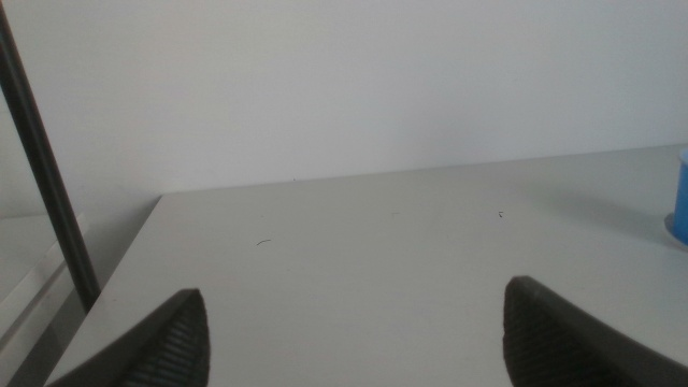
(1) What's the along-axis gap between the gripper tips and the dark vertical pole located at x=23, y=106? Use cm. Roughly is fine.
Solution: Approx. 28 cm.
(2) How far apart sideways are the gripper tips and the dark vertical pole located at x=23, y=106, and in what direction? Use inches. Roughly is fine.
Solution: It's 10 in left.
